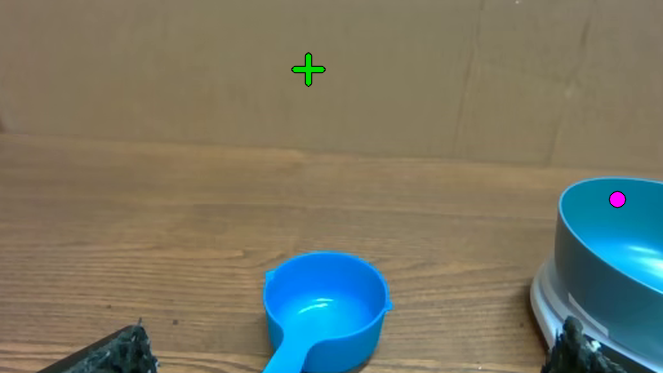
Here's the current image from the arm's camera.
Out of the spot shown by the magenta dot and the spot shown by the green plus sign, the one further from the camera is the spot shown by the green plus sign.
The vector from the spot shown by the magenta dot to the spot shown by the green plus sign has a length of 404 mm.
